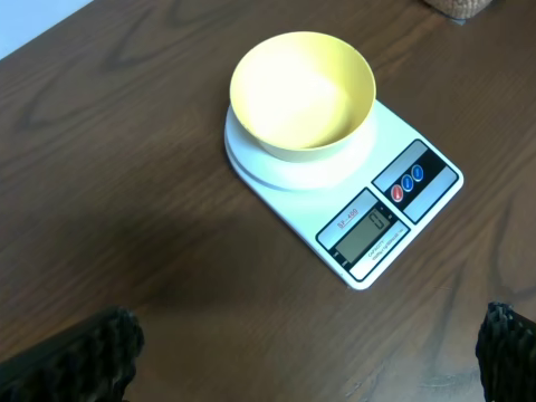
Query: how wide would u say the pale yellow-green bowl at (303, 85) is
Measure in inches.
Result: 4.4
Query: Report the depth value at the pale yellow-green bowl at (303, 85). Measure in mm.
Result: 336
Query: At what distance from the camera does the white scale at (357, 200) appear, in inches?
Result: 12.8
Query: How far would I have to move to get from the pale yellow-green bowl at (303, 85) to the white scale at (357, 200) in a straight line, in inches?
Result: 4.6
